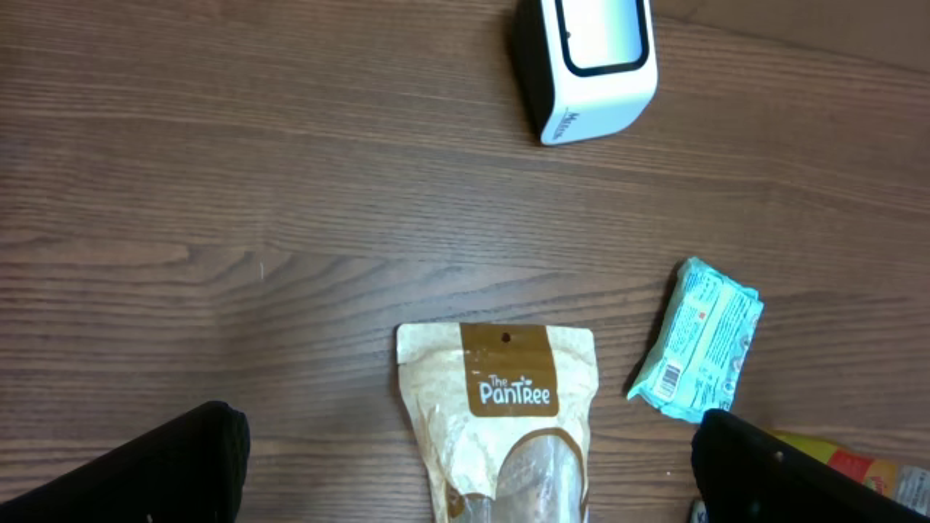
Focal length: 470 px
> For alignment with the teal packet at [686, 382], is a left correction of the hand required? Format: JSON
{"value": false}
> How far in front of the end effector tip, along its axis, is the teal packet at [686, 382], in cm? Format: JSON
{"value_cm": 21.1}
